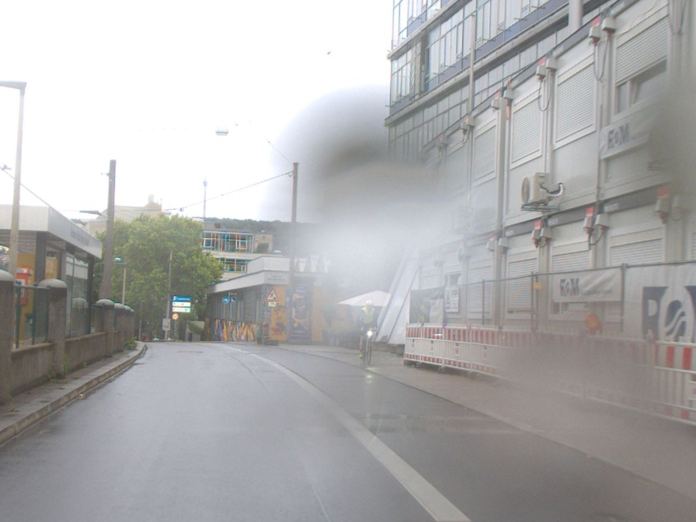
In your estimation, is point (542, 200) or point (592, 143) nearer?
point (592, 143)

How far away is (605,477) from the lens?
28.1ft

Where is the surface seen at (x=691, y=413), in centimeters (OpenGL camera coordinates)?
(404, -172, -1186)

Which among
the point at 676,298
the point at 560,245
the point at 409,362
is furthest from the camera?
the point at 409,362

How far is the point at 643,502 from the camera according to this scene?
757cm

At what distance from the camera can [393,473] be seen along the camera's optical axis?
28.0 feet

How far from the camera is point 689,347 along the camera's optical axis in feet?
39.2

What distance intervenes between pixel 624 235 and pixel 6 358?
876cm

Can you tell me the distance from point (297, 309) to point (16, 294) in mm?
48976

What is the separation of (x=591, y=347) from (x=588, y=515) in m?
8.01

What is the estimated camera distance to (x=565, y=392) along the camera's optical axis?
54.3ft

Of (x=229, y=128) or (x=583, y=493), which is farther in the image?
(x=229, y=128)

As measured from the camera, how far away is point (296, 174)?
64.3 meters

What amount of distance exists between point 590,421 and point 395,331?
3350 cm

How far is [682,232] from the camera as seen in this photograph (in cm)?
1275

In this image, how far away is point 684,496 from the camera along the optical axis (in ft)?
25.7

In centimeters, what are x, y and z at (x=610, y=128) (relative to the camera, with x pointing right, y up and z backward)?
(390, 189, -1504)

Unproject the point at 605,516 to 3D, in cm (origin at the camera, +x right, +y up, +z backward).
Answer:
(179, -170, -699)

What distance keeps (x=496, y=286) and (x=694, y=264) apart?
837 cm

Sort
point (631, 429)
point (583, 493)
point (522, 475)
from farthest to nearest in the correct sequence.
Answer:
point (631, 429), point (522, 475), point (583, 493)

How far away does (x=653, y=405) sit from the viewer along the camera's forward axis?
42.1ft

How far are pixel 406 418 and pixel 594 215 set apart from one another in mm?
4780

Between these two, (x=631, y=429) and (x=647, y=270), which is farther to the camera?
(x=647, y=270)
